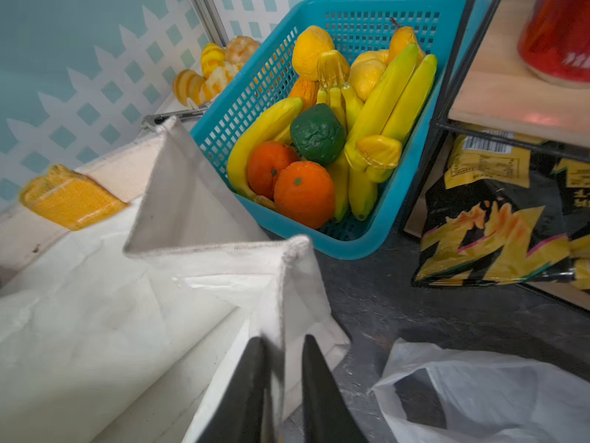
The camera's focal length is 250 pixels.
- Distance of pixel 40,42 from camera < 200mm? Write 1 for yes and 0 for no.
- 0
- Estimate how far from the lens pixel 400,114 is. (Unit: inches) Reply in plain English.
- The depth of pixel 400,114 is 11.5in.
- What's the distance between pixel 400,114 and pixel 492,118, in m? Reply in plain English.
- The distance separating pixel 400,114 and pixel 492,118 is roughly 0.155m.
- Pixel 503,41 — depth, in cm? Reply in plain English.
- The camera is separated from pixel 503,41 by 16.8cm.
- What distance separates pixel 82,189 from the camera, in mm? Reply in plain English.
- Pixel 82,189 lies at roughly 149mm from the camera.
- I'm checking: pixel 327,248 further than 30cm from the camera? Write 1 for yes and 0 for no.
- 0
